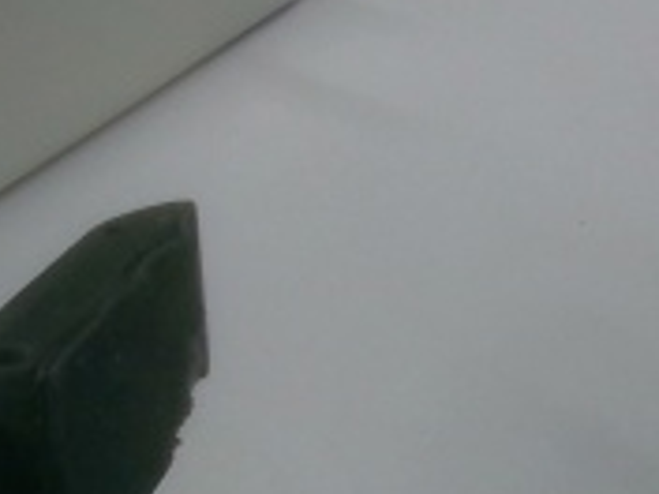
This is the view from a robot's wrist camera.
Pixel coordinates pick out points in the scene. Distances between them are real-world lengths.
The point at x=600, y=72 lies at a distance from the point at x=413, y=465 of about nineteen centimetres.
Between the point at x=623, y=256 and the point at x=241, y=144, the greater distance from the camera belongs to the point at x=241, y=144.
The segment joining the point at x=365, y=72 and the point at x=241, y=144 has a length of seven centimetres.
Along the camera's viewing axis, the point at x=473, y=248 is twenty-nine centimetres out.
Of the point at x=365, y=72 and the point at x=413, y=465, the one with the larger depth is the point at x=365, y=72.
The distance separating the point at x=424, y=95 and the point at x=623, y=256 is roughly thirteen centimetres.
